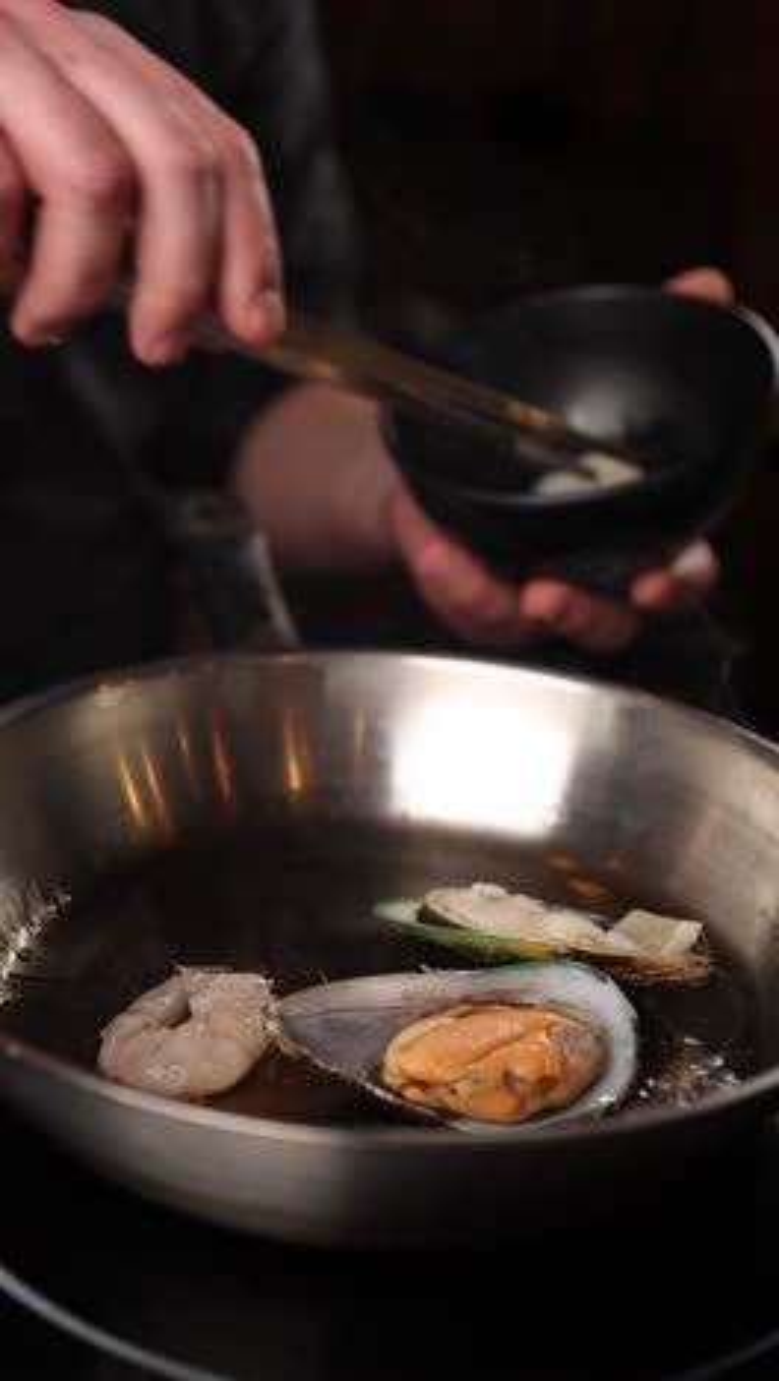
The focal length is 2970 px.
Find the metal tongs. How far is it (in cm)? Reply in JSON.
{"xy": [414, 390], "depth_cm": 91.2}
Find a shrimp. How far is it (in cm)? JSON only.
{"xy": [190, 1034], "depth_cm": 72.3}
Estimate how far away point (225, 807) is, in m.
0.853
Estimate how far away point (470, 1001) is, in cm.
75.3
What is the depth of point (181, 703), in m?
0.855
